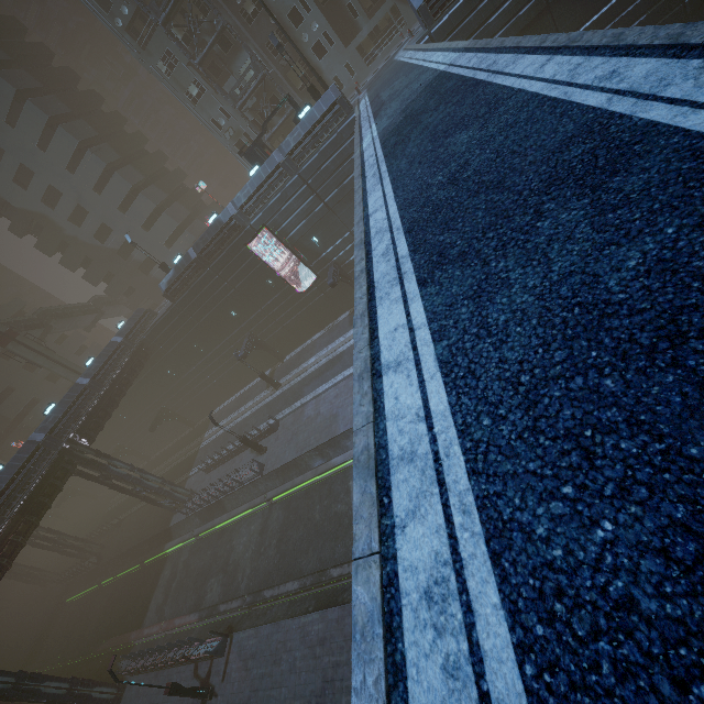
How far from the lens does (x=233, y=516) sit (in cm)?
2817

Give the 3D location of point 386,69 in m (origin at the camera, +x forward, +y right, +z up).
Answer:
(25.16, 2.48, 20.16)

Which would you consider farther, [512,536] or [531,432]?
[531,432]

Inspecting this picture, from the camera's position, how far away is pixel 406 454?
3.09 m

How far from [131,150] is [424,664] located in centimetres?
5886

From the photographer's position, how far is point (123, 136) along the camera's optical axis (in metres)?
44.4

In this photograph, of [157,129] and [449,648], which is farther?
[157,129]

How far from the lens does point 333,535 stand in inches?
820

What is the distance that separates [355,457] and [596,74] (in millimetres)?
5860

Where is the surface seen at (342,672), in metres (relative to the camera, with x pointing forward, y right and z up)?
(14.66, -0.39, -13.36)

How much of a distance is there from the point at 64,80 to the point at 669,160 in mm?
61411

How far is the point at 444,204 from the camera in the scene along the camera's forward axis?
555 centimetres

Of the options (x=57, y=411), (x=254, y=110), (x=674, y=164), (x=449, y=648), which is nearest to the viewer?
(x=449, y=648)

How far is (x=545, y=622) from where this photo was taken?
1.81m

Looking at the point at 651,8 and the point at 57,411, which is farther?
the point at 57,411

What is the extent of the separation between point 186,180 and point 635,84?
266 ft

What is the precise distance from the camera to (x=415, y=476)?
9.48 feet

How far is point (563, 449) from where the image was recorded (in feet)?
7.34

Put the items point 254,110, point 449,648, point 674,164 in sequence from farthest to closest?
point 254,110 > point 674,164 > point 449,648

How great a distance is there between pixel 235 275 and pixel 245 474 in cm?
1772

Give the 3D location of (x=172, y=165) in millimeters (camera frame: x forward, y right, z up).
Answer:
(67938, -34712, 35986)

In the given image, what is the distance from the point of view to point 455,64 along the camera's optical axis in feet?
35.6

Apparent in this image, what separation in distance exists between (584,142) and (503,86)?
4024 mm
